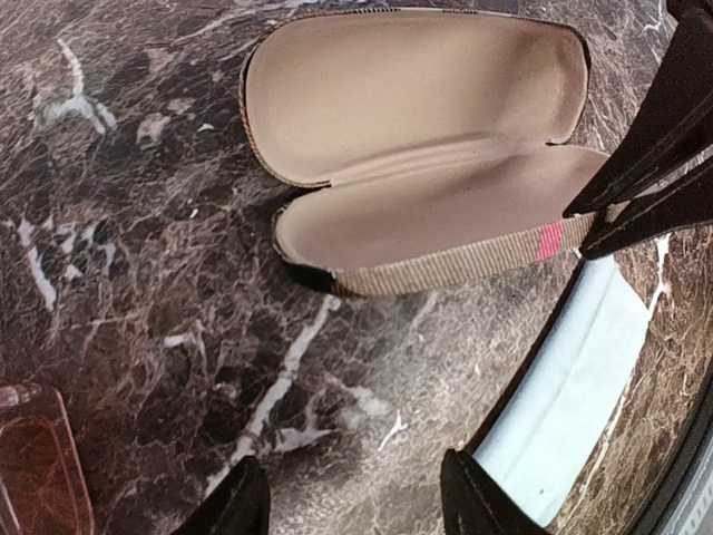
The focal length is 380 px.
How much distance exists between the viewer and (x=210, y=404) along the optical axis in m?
0.123

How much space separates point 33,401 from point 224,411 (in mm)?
72

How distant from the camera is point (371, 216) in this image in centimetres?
12.3

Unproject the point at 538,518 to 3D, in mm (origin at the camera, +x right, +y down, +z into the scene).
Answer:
(94, 121, 143)

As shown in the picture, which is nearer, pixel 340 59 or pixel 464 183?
pixel 340 59

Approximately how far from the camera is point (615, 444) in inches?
6.33

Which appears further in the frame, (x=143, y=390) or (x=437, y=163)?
(x=437, y=163)

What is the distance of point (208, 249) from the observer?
130 mm

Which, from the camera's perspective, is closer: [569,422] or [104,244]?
[104,244]

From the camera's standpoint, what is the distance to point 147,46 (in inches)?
5.29

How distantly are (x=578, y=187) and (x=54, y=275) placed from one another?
199 mm

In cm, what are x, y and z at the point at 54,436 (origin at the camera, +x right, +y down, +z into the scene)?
(-11.1, 6.3, 10.6)

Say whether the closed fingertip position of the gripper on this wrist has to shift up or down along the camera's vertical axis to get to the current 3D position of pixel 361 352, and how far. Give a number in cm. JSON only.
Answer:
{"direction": "up", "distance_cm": 2.4}

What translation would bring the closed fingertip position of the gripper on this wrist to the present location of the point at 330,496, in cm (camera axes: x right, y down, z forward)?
(-0.9, 3.2, 3.5)

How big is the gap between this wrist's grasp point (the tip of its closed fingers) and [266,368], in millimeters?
52

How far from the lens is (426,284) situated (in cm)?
8.8

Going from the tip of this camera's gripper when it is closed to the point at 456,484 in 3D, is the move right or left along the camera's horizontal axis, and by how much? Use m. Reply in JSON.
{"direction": "right", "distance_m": 0.026}

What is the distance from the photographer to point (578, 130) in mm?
183

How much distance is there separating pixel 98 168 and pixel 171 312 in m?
0.064

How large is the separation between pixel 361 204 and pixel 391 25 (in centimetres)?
6.2

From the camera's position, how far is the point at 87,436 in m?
0.110

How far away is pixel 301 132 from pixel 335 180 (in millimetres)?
22

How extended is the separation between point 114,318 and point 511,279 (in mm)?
160

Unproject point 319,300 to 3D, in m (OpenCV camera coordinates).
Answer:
(-0.010, 0.011, 0.137)

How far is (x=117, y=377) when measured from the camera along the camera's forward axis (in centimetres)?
11.6
